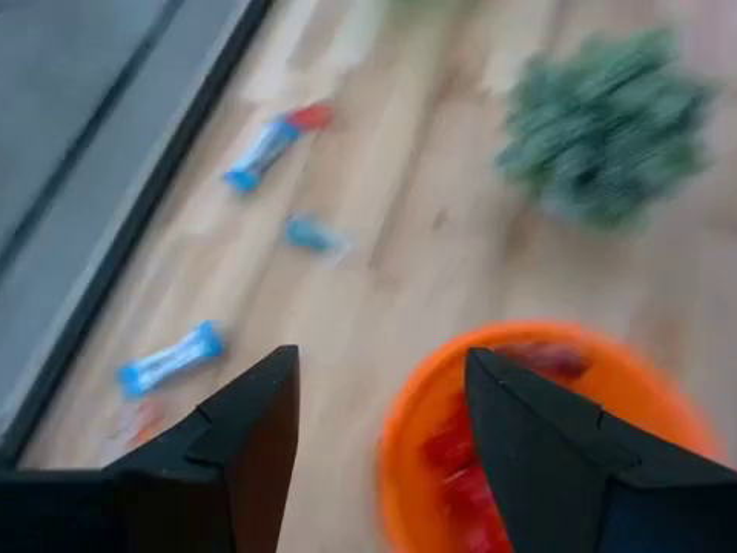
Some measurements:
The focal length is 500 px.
(1) Is the plant closer to the right or left edge of the photo?
Solution: Right
(2) If I crop the image to keep only what lies right of the gripper, will the plant still be in the crop?
Solution: Yes
